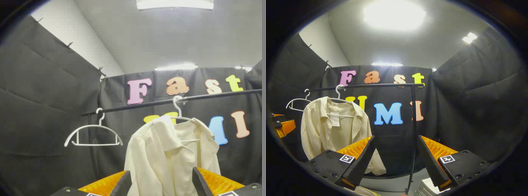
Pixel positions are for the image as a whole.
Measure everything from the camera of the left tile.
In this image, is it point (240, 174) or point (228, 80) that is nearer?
point (240, 174)

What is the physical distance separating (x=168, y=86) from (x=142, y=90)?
20.3 cm

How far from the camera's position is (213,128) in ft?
2.457

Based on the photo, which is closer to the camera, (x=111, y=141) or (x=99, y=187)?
(x=99, y=187)

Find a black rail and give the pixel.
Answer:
[198, 97]

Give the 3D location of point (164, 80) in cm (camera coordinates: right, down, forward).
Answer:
(25.4, -15.2, 88.5)

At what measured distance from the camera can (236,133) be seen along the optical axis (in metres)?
0.636

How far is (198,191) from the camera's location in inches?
2.73

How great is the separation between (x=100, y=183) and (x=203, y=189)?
0.332 feet

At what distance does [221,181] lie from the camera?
0.061 meters

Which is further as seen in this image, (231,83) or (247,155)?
(231,83)

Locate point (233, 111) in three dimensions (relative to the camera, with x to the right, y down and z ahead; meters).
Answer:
(0.851, 0.110, 0.735)

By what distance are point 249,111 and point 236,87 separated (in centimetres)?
28.1

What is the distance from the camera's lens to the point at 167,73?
0.900m

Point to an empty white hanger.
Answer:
(93, 136)

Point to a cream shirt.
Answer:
[164, 169]

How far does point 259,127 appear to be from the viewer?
535mm

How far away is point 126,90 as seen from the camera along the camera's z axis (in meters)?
0.934

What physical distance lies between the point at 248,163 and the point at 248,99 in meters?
0.672

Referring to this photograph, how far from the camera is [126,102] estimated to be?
906mm
